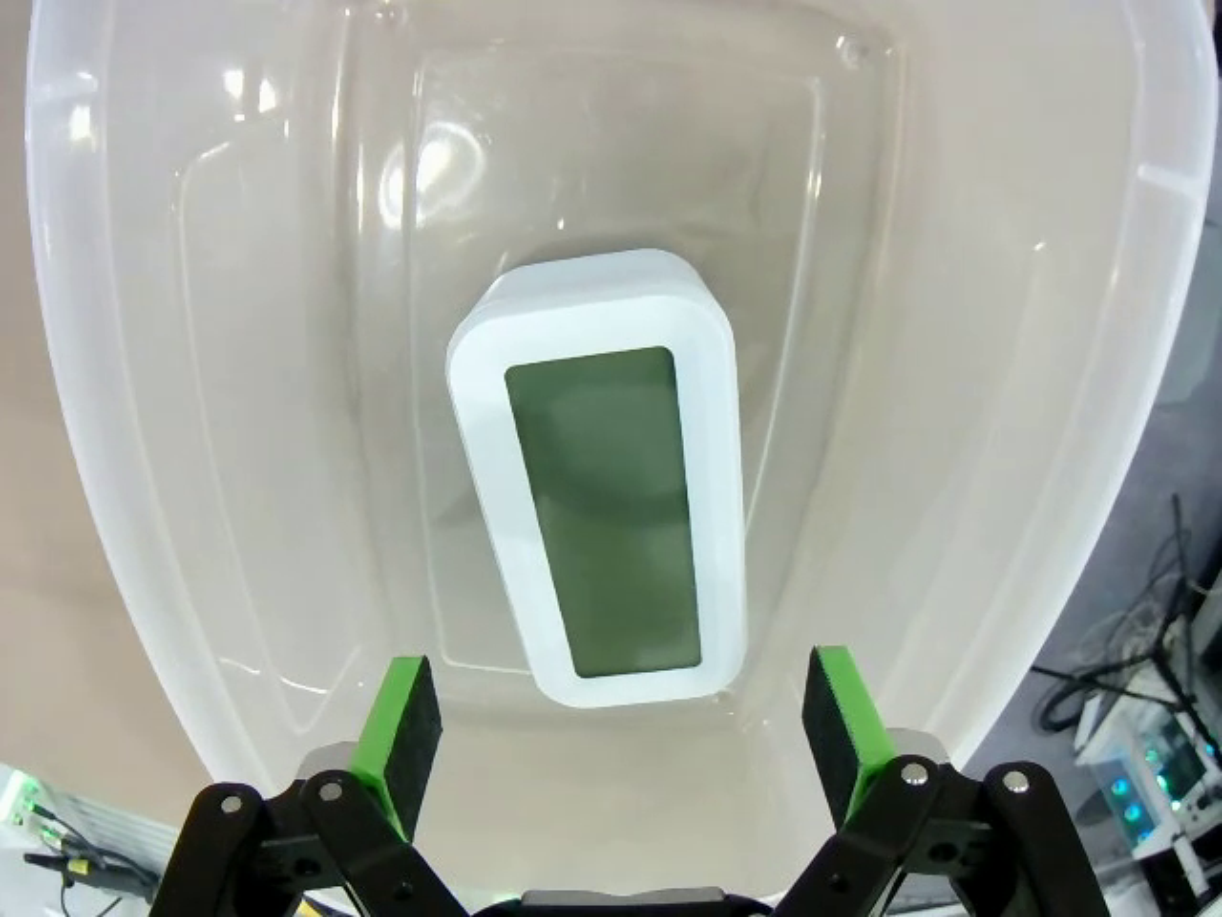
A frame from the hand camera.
Q: is the clock thinner than 4 cm across
a) No
b) Yes
A: a) No
Q: Tell me the distance from the camera to the clock.
a) 19 cm
b) 12 cm
A: a) 19 cm
